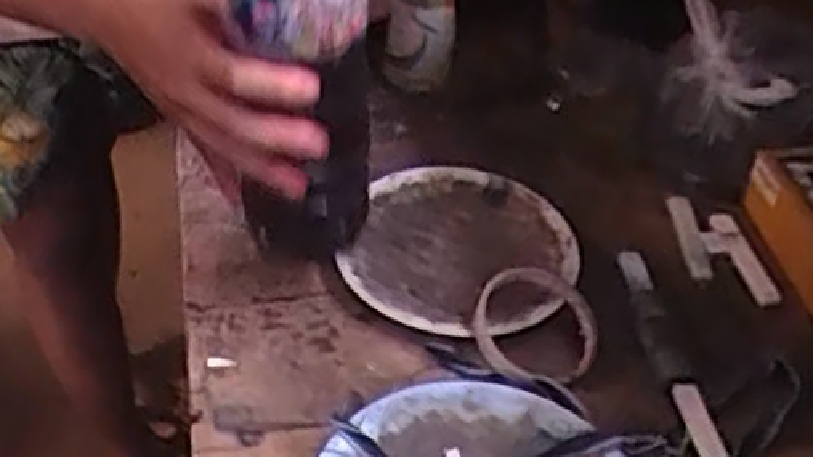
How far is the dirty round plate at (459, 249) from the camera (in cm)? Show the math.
Edge pixels: (334, 257), (581, 257)
Real span ~ 17.8 cm
Span in pixels = 581 - 334 = 247 px
Focal length ~ 1080 px
Distance from the camera = focal length * real span / span in pixels = 1080 * 17.8 / 247 = 77.8 cm
